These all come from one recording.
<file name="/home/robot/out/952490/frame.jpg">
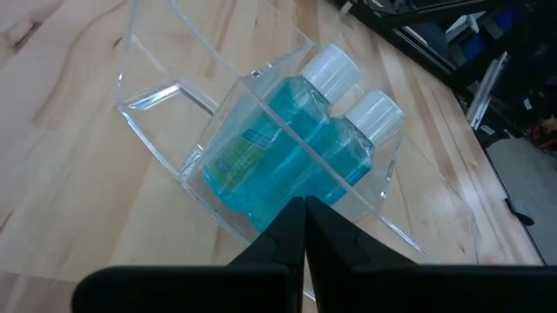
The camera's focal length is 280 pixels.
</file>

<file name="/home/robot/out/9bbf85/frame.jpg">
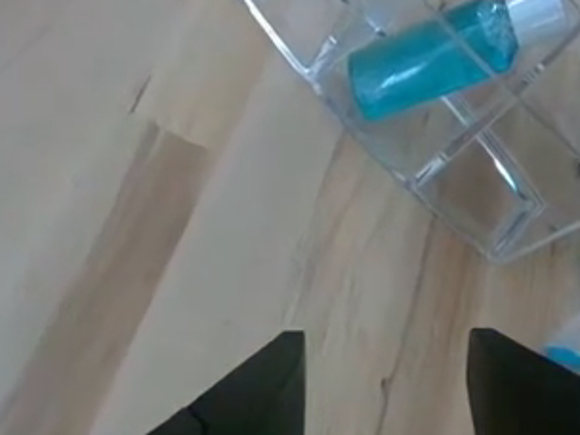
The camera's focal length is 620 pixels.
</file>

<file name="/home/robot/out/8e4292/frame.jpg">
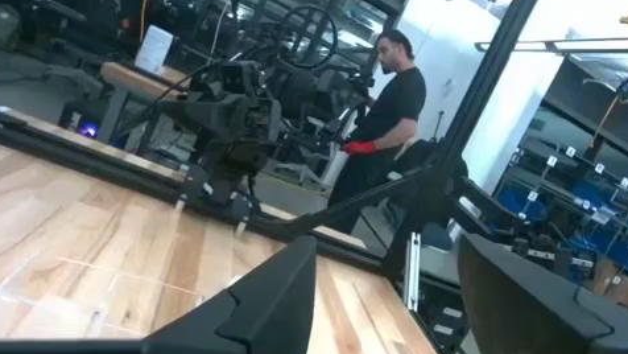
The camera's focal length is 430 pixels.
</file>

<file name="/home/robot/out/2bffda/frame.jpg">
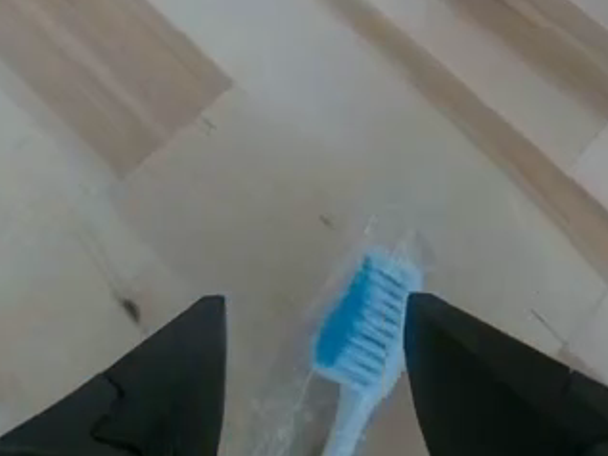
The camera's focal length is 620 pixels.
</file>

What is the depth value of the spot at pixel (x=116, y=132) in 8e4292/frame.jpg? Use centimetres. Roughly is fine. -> 210 centimetres from the camera.
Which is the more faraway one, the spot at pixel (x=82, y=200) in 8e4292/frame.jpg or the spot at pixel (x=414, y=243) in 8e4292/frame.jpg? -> That's the spot at pixel (x=414, y=243) in 8e4292/frame.jpg.
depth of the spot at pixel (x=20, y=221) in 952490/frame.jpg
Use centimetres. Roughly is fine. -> It's roughly 11 centimetres from the lens.
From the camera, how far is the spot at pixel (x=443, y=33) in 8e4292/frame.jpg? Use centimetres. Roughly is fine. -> Somewhere near 444 centimetres.
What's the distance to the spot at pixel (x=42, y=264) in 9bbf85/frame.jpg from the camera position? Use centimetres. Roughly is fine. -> 22 centimetres, roughly.
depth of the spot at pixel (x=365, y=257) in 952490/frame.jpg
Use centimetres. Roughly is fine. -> Maybe 6 centimetres.
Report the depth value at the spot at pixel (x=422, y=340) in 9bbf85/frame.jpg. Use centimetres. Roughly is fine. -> I'd say 26 centimetres.
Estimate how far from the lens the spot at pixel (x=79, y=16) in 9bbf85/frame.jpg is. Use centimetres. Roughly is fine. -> The depth is 26 centimetres.
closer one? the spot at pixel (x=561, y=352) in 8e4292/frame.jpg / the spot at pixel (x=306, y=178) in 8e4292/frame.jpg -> It looks like the spot at pixel (x=561, y=352) in 8e4292/frame.jpg is nearer.
